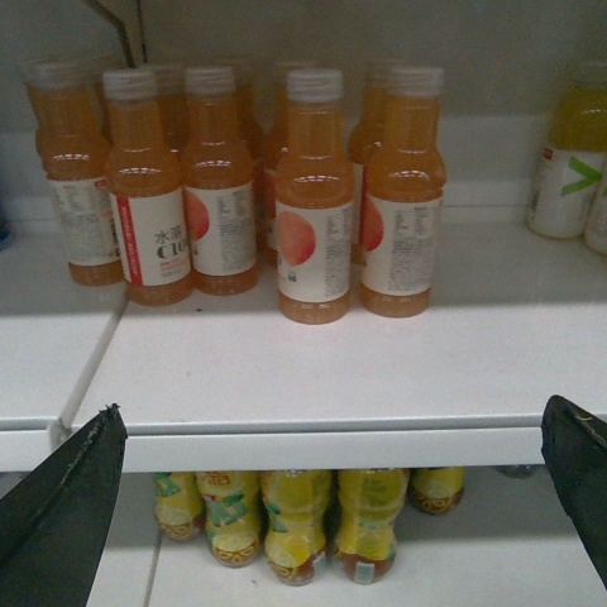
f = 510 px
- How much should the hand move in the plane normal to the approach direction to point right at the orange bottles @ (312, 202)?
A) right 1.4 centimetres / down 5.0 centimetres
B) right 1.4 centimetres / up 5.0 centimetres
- A
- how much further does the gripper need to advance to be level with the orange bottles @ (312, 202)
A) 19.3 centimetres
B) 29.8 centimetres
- B
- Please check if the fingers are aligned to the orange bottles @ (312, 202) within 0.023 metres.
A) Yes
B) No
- B
